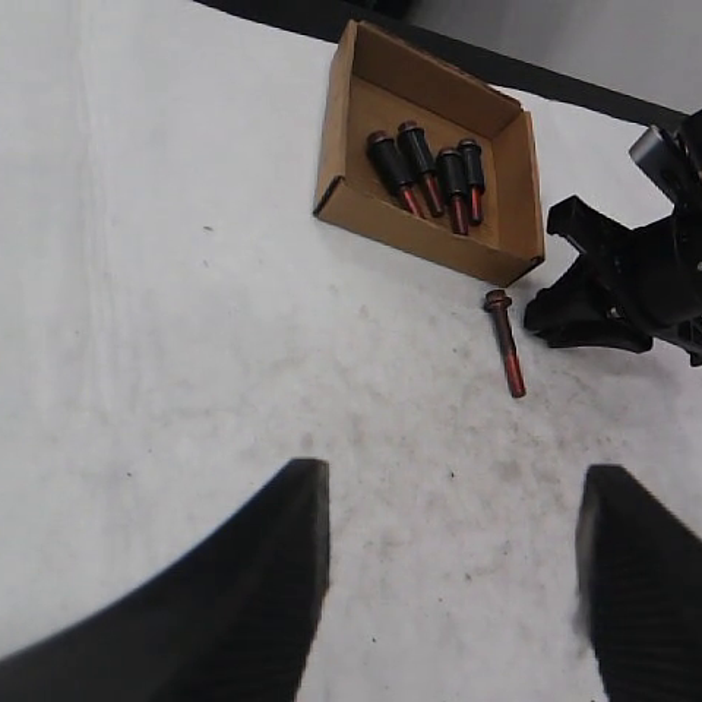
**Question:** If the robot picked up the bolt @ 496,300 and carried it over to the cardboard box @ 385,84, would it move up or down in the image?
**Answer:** up

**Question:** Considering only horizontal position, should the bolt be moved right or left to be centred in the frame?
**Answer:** left

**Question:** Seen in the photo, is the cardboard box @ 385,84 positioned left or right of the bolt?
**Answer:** left

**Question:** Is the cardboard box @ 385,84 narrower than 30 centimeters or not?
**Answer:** yep

